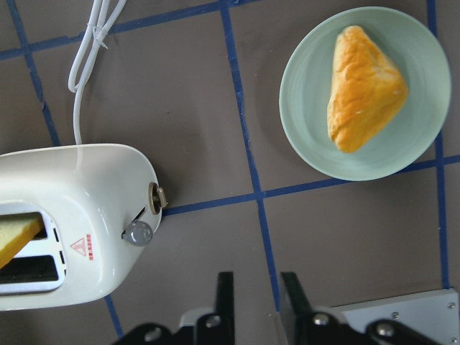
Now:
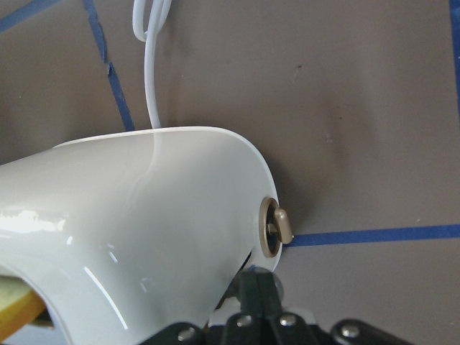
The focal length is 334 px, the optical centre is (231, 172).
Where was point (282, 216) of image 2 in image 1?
[160, 191]
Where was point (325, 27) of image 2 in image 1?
[180, 94]
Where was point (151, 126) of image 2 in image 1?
[75, 143]
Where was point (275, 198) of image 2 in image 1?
[156, 183]
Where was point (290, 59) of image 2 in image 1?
[163, 108]
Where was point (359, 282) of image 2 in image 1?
[205, 232]
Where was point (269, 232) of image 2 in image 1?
[154, 201]
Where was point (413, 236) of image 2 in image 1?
[230, 202]
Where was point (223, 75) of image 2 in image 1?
[124, 114]
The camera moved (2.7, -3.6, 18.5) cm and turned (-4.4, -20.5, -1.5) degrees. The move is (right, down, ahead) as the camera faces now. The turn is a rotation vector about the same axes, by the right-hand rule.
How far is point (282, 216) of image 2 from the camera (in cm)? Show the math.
Same point in image 1: (160, 191)
Lens distortion: small
Without the rotation = (160, 191) rotated by (4.4, 20.5, 1.5) degrees = (281, 165)
Parallax in y = 165 − 216 = -51 px
Pixels from centre = 165 − 172 = -7 px
Depth = (focal length × move down − pixels from centre × move ahead) / parallax = (334 × (-3.6) − (-7) × 18.5) / (-51) = (-1202.4 − (-129.5)) / (-51) = -1072.9 / (-51) = 21.0 cm
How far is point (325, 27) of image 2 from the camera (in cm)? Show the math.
Same point in image 1: (180, 94)
Lens distortion: small
Without the rotation = (180, 94) rotated by (4.4, 20.5, 1.5) degrees = (304, 65)
Parallax in y = 65 − 27 = 38 px
Pixels from centre = 65 − 172 = -107 px
Depth = (focal length × move down − pixels from centre × move ahead) / parallax = (334 × (-3.6) − (-107) × 18.5) / 38 = (-1202.4 − (-1979.5)) / 38 = 777.1 / 38 = 20.4 cm
